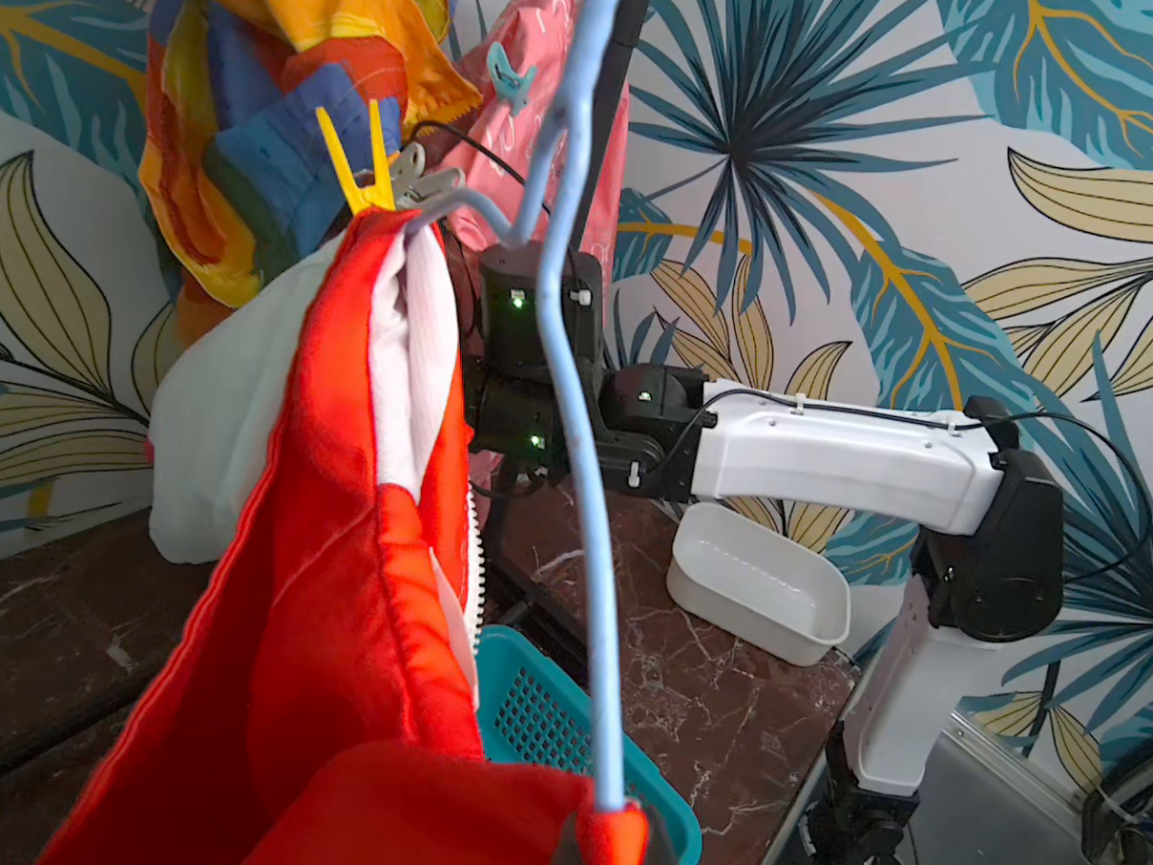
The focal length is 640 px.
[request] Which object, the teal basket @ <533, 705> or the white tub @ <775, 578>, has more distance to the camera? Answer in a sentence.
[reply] Measured from the camera, the farther of the teal basket @ <533, 705> and the white tub @ <775, 578> is the white tub.
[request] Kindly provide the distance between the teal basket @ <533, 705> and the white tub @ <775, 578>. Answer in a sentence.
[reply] The distance separating the teal basket @ <533, 705> and the white tub @ <775, 578> is roughly 45.7 centimeters.
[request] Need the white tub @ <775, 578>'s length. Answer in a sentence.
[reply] Measured end to end, the white tub @ <775, 578> is approximately 25.7 centimeters.
